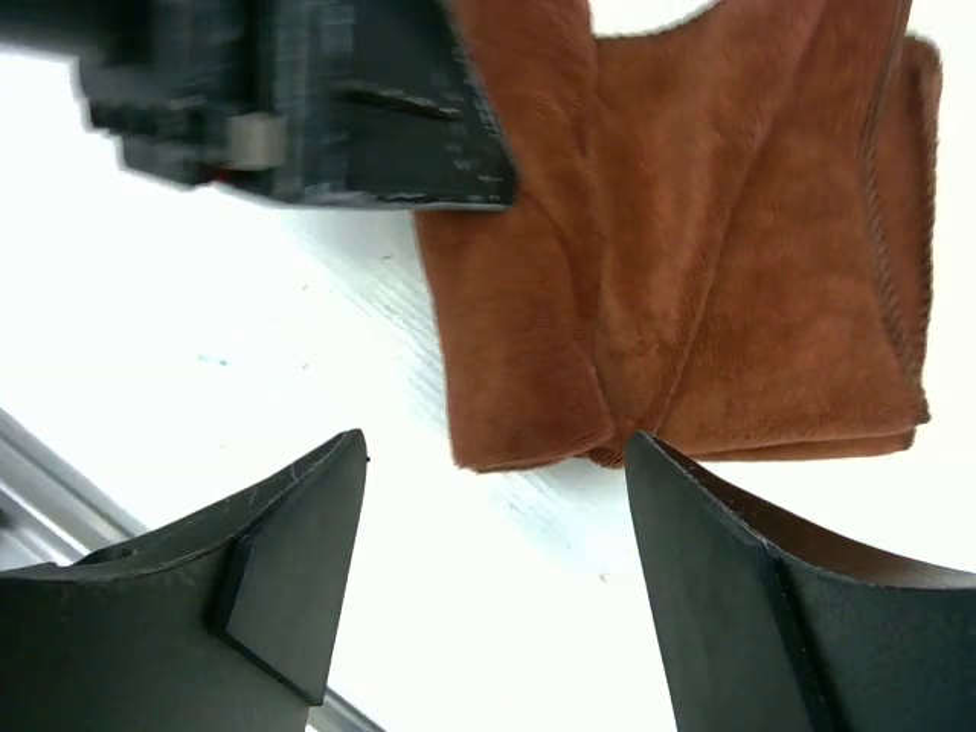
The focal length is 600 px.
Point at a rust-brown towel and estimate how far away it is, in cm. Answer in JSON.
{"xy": [703, 275], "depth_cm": 19.8}
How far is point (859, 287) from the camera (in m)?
0.202
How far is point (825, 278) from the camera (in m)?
0.202
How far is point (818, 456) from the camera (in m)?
0.216
